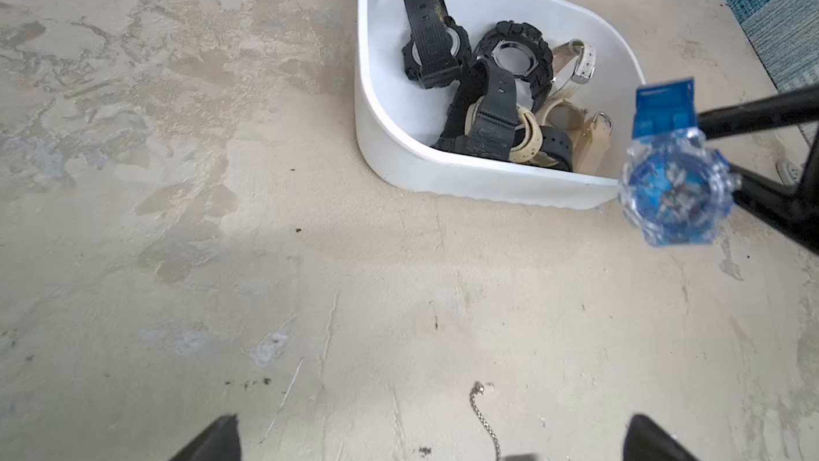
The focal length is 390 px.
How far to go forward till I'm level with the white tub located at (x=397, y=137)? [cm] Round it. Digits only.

14

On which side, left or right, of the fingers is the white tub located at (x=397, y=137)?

left

